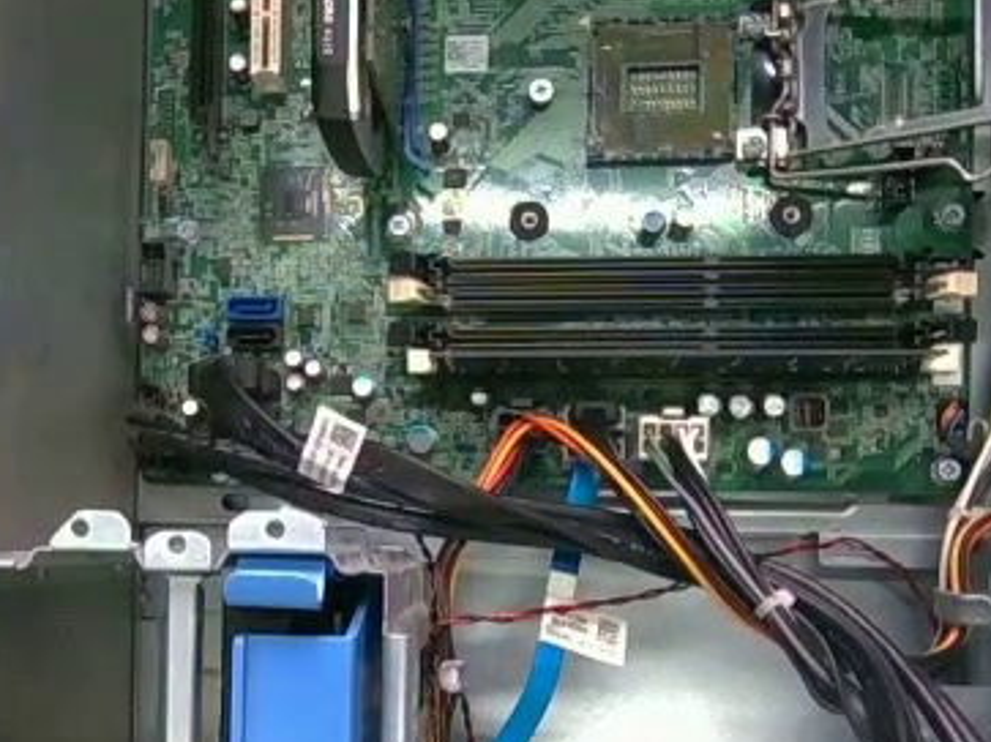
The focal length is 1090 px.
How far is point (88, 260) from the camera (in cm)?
29.7
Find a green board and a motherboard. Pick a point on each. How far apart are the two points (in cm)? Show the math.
Green board: pixel (503, 55), depth ≈ 32.8 cm
Motherboard: pixel (607, 148), depth ≈ 32.1 cm
Gap across the image ≈ 4.3 cm
Depth gap = 32.8 - 32.1 = 0.7 cm
Distance = sqrt(gap across the image^2 + depth gap^2) = sqrt(4.3^2 + 0.7^2) = 4.4 cm
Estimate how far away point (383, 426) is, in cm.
33.2
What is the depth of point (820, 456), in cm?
31.2
